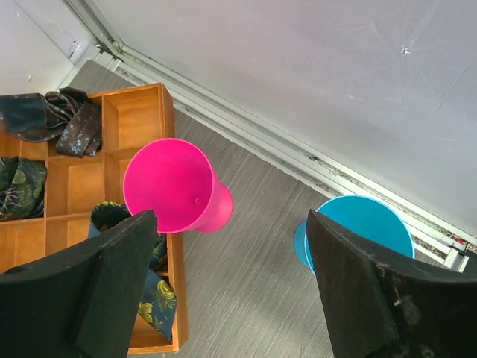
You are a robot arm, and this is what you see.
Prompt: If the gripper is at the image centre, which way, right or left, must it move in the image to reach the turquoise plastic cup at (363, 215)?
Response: right

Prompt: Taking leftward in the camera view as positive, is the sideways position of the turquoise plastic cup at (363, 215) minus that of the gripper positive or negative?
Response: negative

